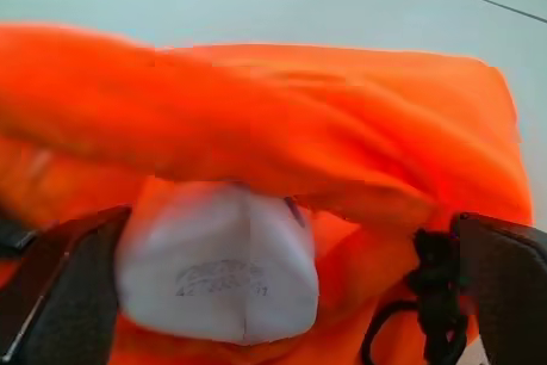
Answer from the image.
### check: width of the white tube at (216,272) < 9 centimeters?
yes

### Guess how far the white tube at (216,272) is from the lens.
~9.1 centimeters

